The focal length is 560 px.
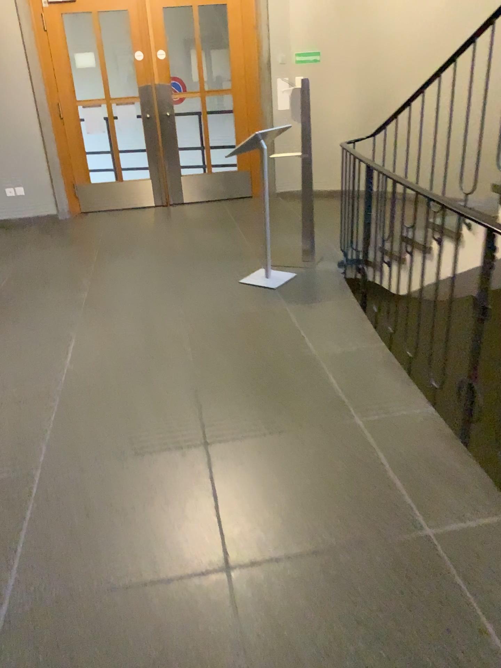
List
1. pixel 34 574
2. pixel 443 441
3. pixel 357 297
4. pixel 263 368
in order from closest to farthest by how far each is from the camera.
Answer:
pixel 34 574, pixel 443 441, pixel 263 368, pixel 357 297

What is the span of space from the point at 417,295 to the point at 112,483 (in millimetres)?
1638

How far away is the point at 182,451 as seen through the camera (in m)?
2.37

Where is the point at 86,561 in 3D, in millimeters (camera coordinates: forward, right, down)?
(1856, -543, 779)

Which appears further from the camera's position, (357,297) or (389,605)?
(357,297)

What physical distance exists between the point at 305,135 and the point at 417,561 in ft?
10.3

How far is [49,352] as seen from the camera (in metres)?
3.30

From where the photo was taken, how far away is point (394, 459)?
87.8 inches

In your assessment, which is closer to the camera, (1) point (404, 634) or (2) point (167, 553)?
(1) point (404, 634)

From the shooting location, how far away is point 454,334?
93.7 inches

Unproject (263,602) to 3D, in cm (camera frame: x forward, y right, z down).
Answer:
(167, 4, 82)

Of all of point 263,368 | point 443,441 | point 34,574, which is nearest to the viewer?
point 34,574

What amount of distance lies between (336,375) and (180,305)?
140 centimetres

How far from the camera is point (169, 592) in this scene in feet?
5.64

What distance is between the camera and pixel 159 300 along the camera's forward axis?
3939 mm

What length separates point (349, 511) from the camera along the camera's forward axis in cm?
199

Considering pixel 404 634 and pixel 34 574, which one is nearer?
pixel 404 634

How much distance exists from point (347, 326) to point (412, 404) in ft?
2.91

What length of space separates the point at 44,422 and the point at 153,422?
1.74 feet

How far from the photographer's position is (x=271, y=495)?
209 cm

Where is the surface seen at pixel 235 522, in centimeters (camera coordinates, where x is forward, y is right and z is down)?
(198, -5, 69)

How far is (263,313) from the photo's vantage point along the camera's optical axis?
362 cm

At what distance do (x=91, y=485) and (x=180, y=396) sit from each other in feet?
2.26
